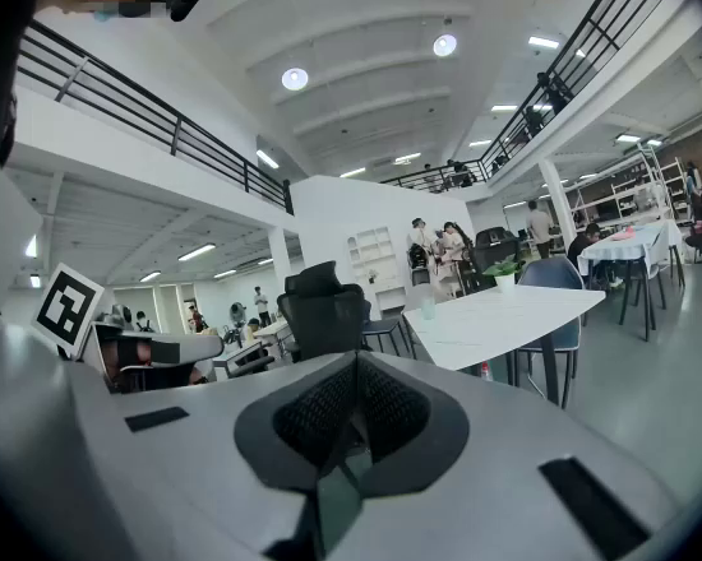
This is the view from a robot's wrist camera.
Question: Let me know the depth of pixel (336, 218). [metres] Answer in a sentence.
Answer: Seen from the camera, pixel (336, 218) lies at a depth of 5.02 metres.

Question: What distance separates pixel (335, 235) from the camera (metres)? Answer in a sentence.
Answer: From the viewpoint of this photo, pixel (335, 235) is 5.02 metres away.

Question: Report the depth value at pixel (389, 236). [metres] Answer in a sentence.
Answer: Pixel (389, 236) sits 4.92 metres from the camera.

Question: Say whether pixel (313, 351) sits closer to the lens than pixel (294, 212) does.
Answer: Yes.

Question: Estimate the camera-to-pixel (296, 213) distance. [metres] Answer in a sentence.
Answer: The estimated depth of pixel (296, 213) from the camera is 5.07 metres.

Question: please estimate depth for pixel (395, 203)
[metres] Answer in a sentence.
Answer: The camera sees pixel (395, 203) at a depth of 4.93 metres.

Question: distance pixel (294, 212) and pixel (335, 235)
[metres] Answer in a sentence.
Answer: A straight line from pixel (294, 212) to pixel (335, 235) would be 1.37 metres long.

